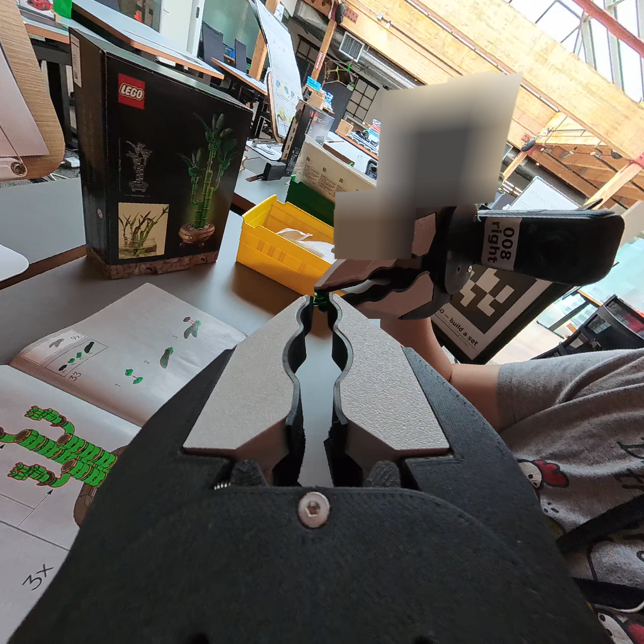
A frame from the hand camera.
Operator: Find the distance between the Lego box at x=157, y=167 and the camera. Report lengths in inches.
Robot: 13.4 in
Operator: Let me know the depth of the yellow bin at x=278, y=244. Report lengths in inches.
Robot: 20.8 in
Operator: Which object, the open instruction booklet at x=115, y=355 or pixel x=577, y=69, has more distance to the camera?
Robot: pixel x=577, y=69
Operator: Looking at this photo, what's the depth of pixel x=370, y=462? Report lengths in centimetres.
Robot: 6.9 cm
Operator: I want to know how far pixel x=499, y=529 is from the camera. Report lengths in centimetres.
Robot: 5.1 cm
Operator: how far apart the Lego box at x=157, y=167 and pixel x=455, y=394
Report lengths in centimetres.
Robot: 42.1 cm
